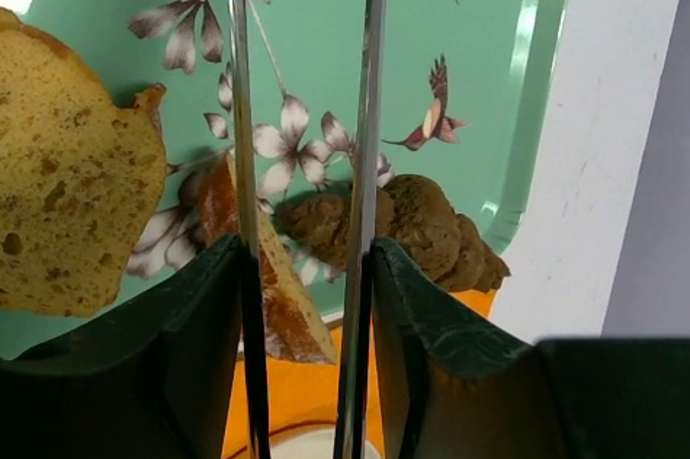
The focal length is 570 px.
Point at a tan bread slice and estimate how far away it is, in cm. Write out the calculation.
Pixel: (6, 180)
Opposite edges: (21, 22), (21, 310)
Size in pixels = 310 - 22 = 288 px
Physical size ≈ 8.9 cm
Distance = focal length · physical size / size in pixels = 570 · 8.9 / 288 = 17.6 cm
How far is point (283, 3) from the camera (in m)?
0.250
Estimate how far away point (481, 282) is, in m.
0.293
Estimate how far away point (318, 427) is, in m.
0.332
